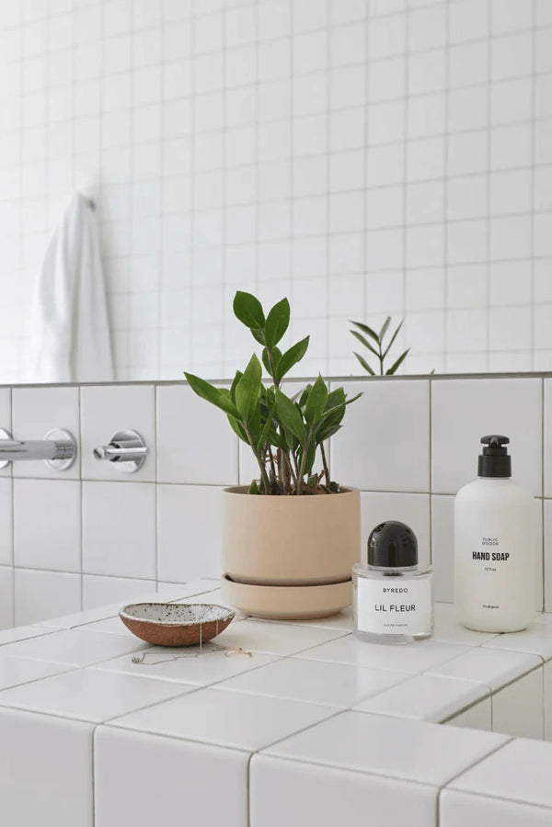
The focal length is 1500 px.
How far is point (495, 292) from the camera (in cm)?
147.4
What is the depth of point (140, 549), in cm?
168.0
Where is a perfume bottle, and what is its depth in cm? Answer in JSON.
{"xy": [392, 589], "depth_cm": 127.3}
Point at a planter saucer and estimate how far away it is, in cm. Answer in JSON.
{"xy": [287, 599], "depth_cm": 135.5}
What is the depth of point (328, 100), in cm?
157.6
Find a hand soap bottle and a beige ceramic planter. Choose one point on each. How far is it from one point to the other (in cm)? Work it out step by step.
Hand soap bottle: at (495, 547), depth ~ 131.0 cm
Beige ceramic planter: at (289, 551), depth ~ 135.7 cm
Difference in the image plane ~ 18.0 cm
Depth difference = 135.7 - 131.0 = 4.7 cm
Total distance = sqrt(difference in the image plane**2 + depth difference**2) = sqrt(18.0**2 + 4.7**2) = 18.6 cm
